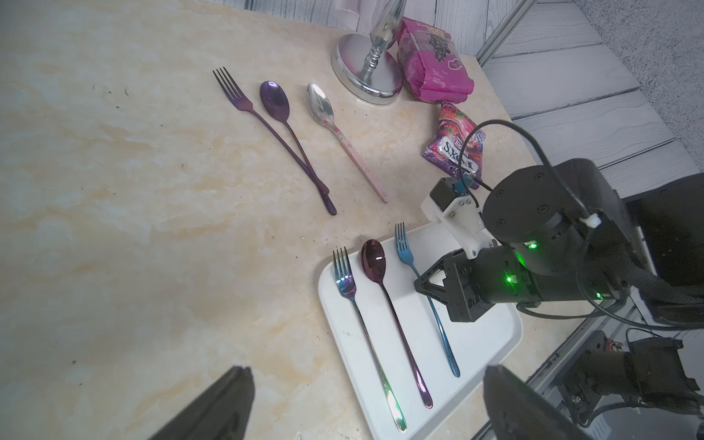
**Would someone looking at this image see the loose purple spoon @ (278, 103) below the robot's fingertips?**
No.

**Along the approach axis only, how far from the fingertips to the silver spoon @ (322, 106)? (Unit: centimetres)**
~35.2 centimetres.

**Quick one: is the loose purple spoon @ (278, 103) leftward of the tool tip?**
Yes.

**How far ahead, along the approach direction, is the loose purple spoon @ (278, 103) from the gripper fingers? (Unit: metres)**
~0.321 metres.

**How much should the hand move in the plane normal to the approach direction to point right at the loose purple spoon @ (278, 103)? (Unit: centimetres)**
11.0 centimetres to the left, 7.7 centimetres up.

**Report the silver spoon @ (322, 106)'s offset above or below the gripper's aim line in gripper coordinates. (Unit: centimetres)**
7.2 centimetres up.

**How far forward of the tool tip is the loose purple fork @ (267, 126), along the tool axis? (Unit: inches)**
~11.7 inches.

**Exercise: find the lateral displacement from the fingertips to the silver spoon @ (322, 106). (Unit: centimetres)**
5.2 centimetres to the left.

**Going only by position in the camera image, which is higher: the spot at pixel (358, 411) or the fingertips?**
The fingertips.

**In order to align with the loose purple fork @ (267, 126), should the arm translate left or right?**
Left.

